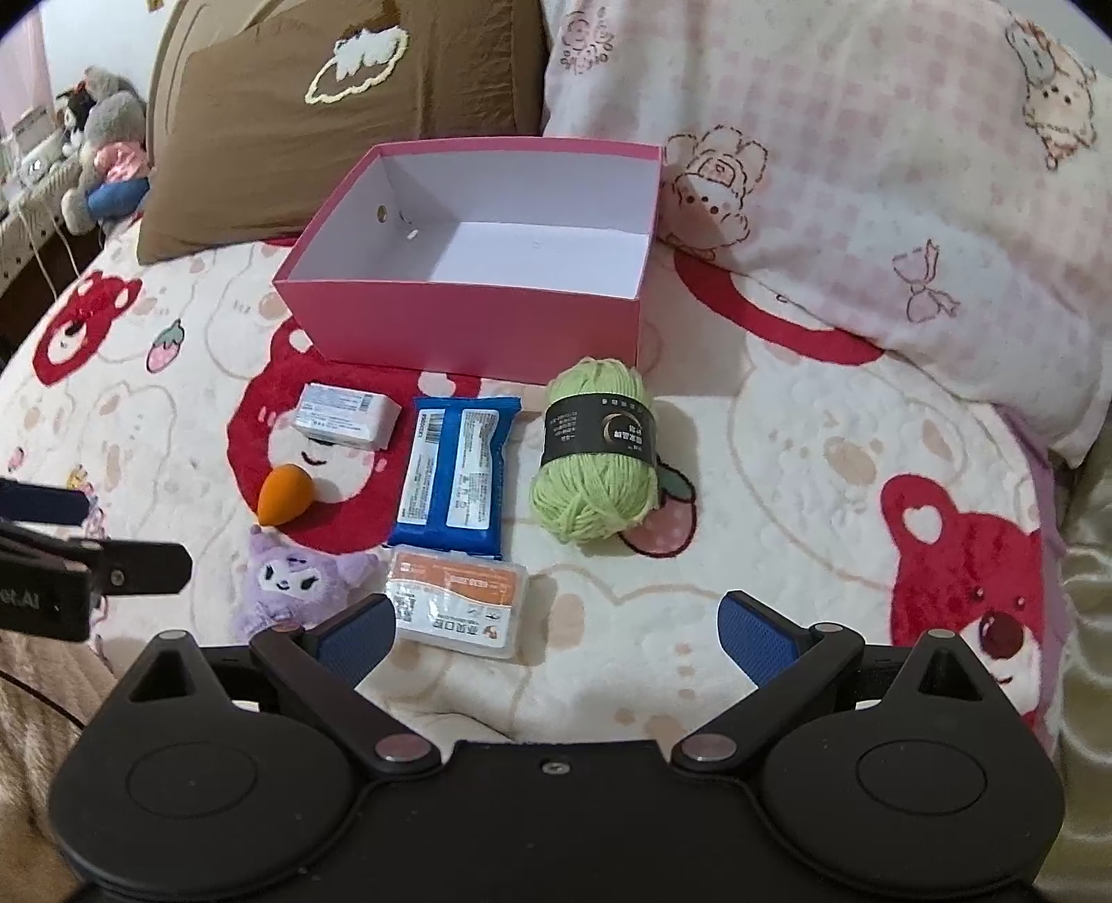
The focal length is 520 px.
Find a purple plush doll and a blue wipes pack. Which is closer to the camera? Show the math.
Purple plush doll: at (299, 584), depth ≈ 29.6 cm
Blue wipes pack: at (450, 509), depth ≈ 34.4 cm
Depths: 29.6 < 34.4
Closer: purple plush doll
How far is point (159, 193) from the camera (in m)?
0.495
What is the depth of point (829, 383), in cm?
38.6
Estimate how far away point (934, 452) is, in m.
0.345
